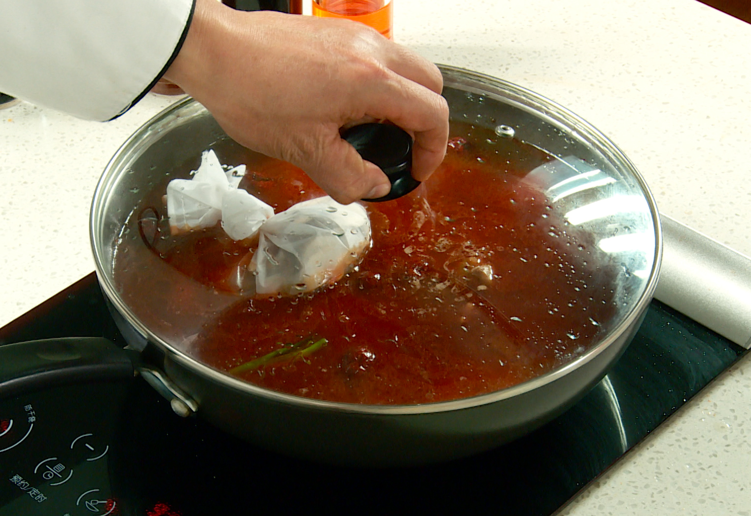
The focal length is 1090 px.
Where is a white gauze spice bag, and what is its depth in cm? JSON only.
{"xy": [308, 246], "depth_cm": 60.6}
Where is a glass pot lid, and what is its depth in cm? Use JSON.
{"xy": [541, 228], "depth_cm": 64.7}
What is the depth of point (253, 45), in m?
0.55
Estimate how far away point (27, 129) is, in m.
0.84
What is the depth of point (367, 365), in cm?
57.6
